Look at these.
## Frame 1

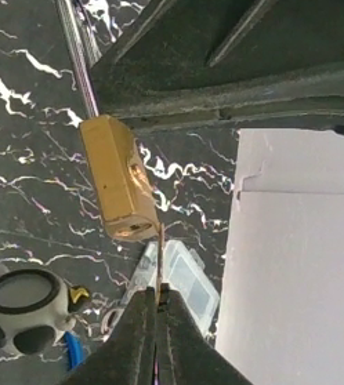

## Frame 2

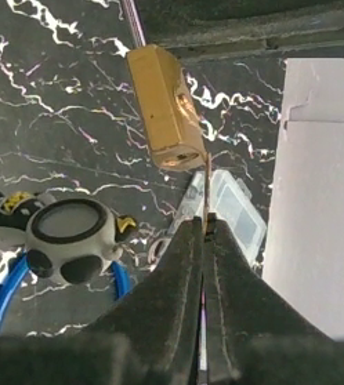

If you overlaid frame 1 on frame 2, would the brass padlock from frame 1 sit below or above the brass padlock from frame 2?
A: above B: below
B
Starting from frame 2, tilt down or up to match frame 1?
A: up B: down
A
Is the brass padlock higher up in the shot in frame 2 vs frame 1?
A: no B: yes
B
